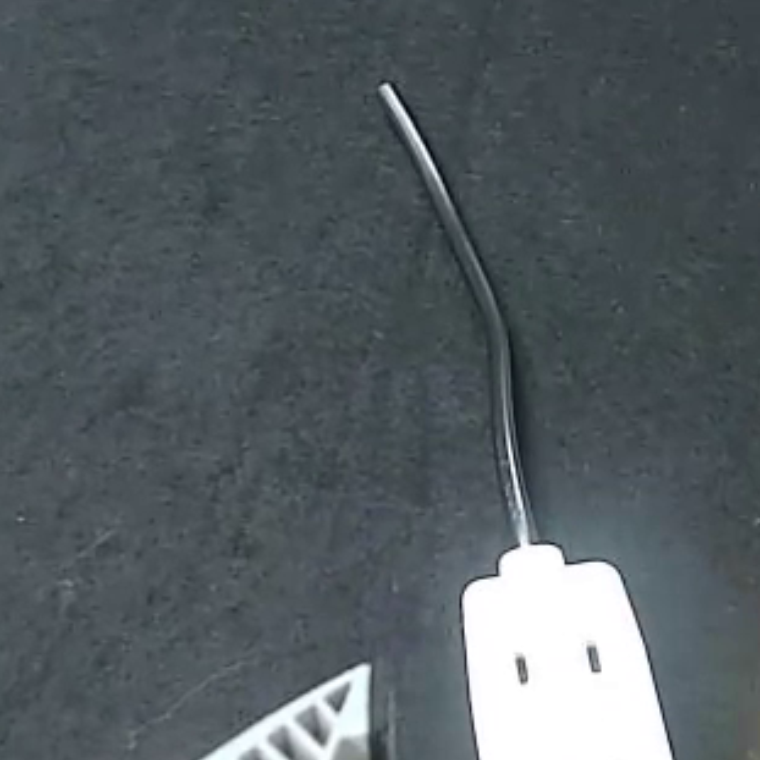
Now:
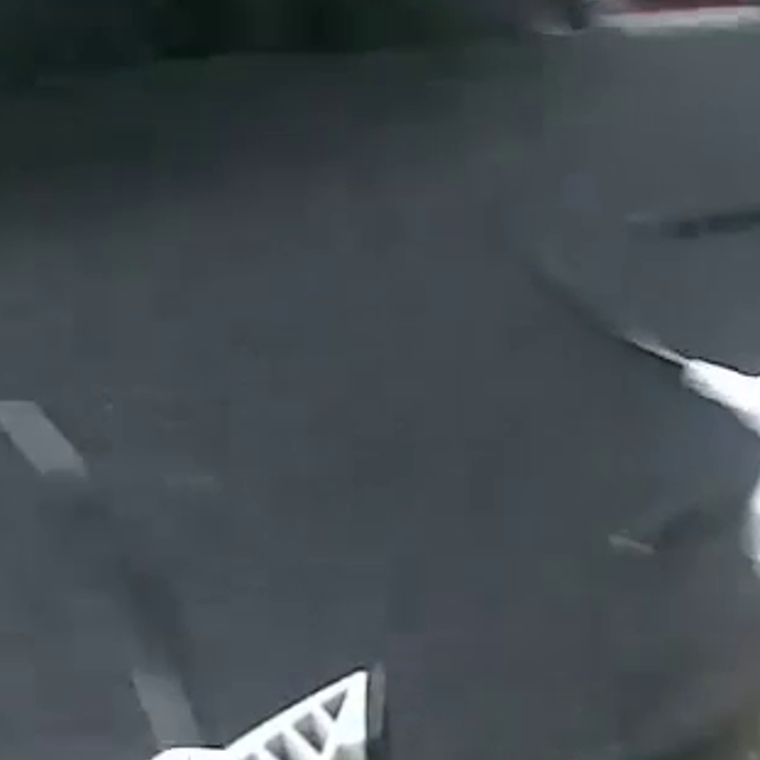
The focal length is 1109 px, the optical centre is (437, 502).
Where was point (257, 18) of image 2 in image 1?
out of view
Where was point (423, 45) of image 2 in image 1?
out of view
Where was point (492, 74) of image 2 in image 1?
out of view
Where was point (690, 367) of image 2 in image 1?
out of view
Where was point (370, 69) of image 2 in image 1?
out of view
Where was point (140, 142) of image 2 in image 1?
out of view
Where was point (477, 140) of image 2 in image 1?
out of view
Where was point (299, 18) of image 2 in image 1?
out of view
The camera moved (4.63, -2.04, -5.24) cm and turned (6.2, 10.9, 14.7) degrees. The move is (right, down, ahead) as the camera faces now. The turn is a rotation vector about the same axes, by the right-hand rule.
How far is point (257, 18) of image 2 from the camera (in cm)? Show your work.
In image 1: out of view, so can't triangulate
Estimated depth ≈ 41.0 cm
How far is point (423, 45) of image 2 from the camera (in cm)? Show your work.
In image 1: out of view, so can't triangulate
Estimated depth ≈ 39.7 cm
